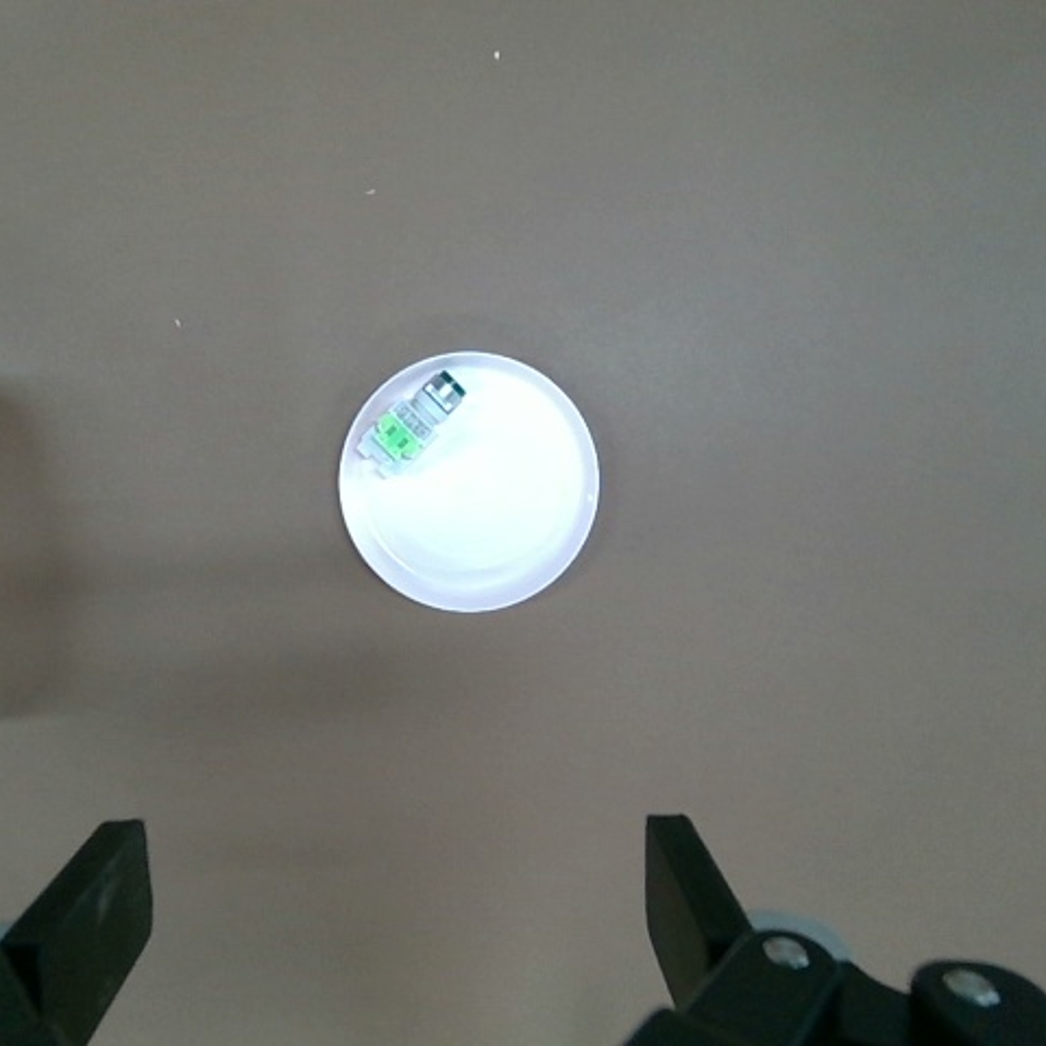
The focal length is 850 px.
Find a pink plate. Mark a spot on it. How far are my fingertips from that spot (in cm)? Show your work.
Where the fingertips would meet: at (398, 833), depth ≈ 16.4 cm
Pink plate: at (495, 524), depth ≈ 61.5 cm
Forward = object depth - fingertip depth = 61.5 - 16.4 = 45.1 cm
Right of the fingertips ≈ 4.1 cm
Down from the fingertips ≈ -6.1 cm
Straight-line distance = sqrt(forward^2 + right^2 + down^2) = sqrt(45.1^2 + 4.1^2 + (-6.1)^2) = 45.7 cm
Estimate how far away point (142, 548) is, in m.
0.627
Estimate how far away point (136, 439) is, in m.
0.618
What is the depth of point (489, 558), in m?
0.617
